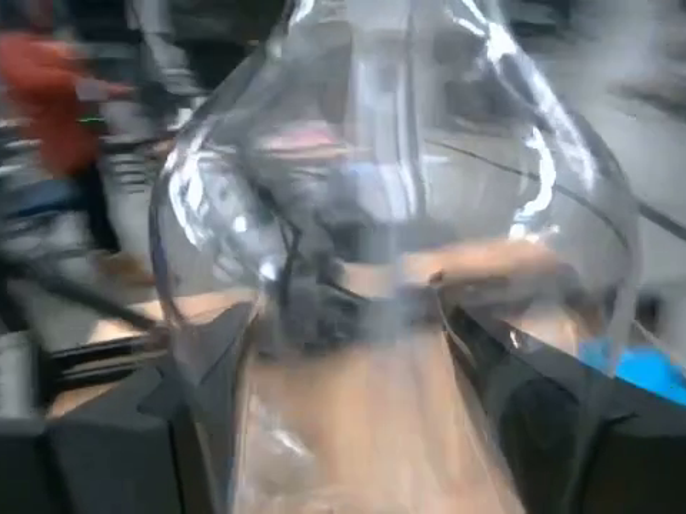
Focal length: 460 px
- How far is the spot at pixel column 32, row 261 away from the spot at pixel column 13, row 399? [millimetres] A rough figure will do. Spell it out.
- One hundred eighty-five millimetres.
- Say which is more distant from the camera: the spot at pixel column 610, row 494 or the spot at pixel column 13, row 399.
- The spot at pixel column 13, row 399.
- What's the as-the-crow-flies distance from the spot at pixel column 569, row 464 to the spot at pixel column 610, row 494? [millimetres] A rough figure will do. Spell it out.
- Seven millimetres.
- Distance of the spot at pixel column 183, row 496 from the lens? [millimetres] A rough figure will do. Spell it out.
- Sixty-three millimetres.
